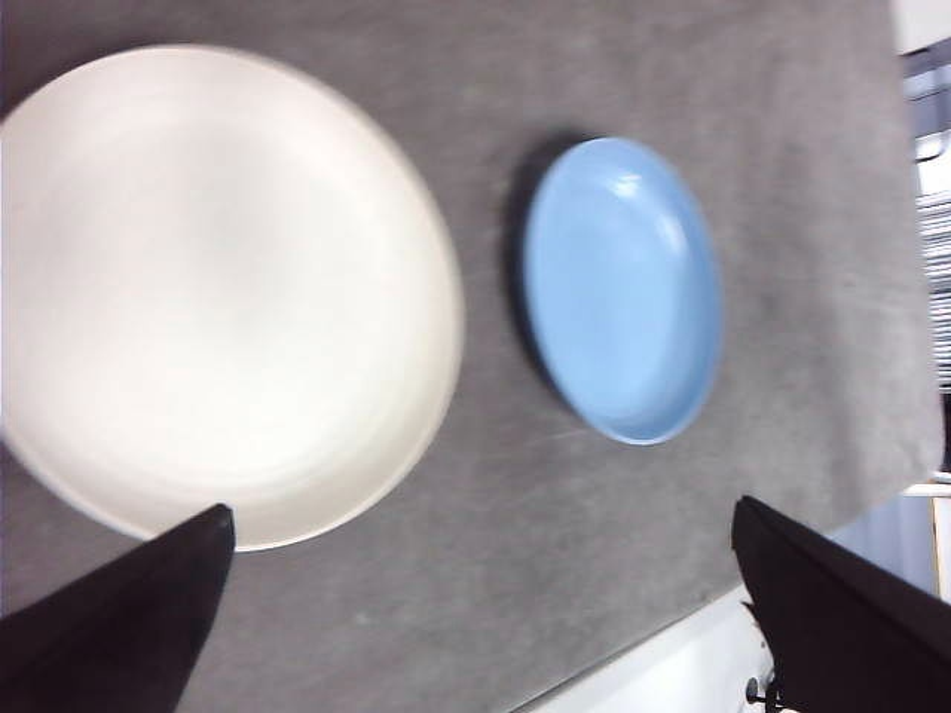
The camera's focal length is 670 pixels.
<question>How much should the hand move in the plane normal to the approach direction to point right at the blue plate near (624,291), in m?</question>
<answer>You'd move 0.094 metres right and 0.049 metres down.</answer>
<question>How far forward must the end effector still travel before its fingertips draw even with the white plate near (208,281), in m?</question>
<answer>0.173 metres along the approach axis.</answer>
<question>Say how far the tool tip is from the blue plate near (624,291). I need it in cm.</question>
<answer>It measures 36.0 centimetres.</answer>
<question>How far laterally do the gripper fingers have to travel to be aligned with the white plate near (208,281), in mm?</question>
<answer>Looks like 118 millimetres left.</answer>
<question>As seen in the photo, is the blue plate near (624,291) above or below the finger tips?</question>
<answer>The blue plate near (624,291) appears above the finger tips in the photo.</answer>
